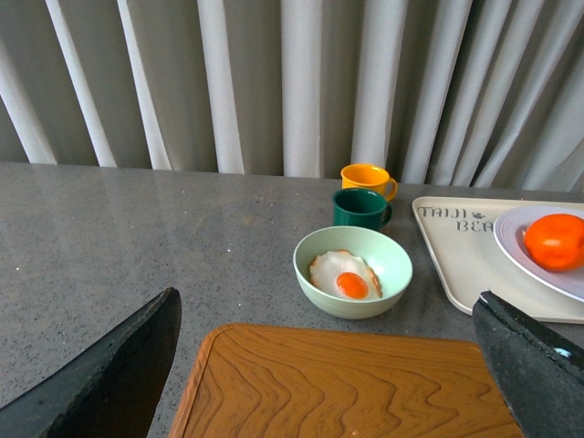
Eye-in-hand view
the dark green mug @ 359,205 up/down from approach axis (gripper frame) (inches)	down 6.8
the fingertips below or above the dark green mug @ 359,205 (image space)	below
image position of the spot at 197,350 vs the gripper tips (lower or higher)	lower
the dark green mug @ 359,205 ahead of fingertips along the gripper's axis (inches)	15.5
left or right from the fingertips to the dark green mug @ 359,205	right
